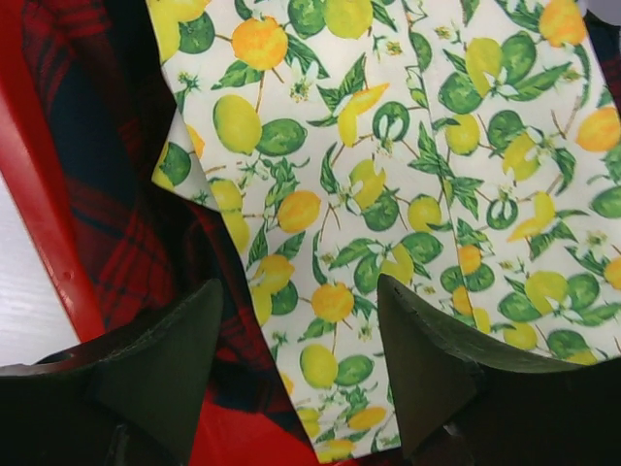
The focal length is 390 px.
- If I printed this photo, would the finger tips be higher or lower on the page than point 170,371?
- The finger tips are higher in the photo.
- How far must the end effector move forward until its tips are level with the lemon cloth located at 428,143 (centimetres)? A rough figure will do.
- The lemon cloth located at 428,143 is 8 cm ahead.
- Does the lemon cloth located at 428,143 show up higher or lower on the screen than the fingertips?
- In the image, the lemon cloth located at 428,143 appears higher than the fingertips.
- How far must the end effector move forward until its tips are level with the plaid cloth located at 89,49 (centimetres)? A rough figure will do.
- The plaid cloth located at 89,49 is 8 cm ahead.
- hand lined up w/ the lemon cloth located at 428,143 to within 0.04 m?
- No
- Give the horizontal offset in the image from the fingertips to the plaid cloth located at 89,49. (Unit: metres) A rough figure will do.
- From here, 0.09 m to the left.
